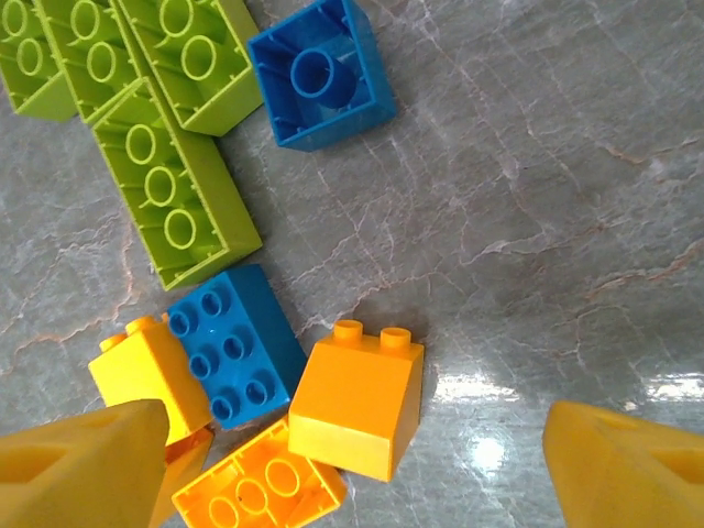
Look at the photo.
> How far is the orange sloped brick at (359,402) located from the blue studded brick at (232,341)?
approximately 0.049 meters
> Planning a pinch grasp on the orange sloped brick at (359,402): how wide is it?
approximately 0.038 meters
> From where this photo was taken, how far away is the blue studded brick at (232,341)?
approximately 0.142 meters
